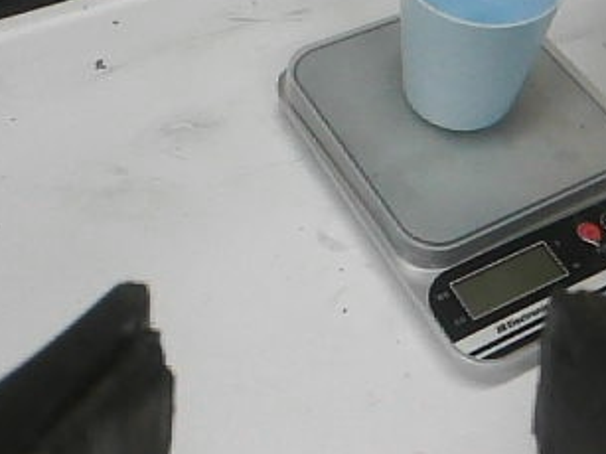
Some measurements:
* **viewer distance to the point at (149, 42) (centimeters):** 56.2
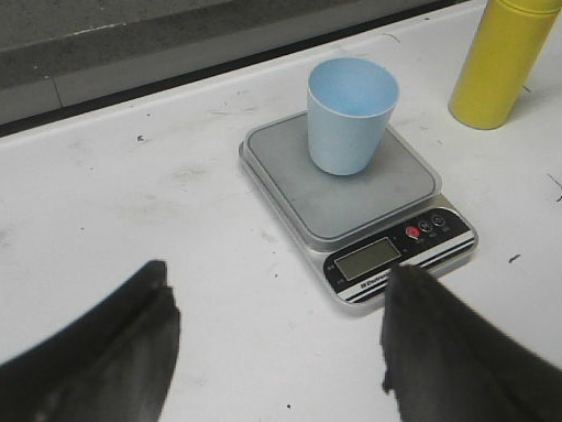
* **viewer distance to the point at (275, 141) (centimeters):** 50.1
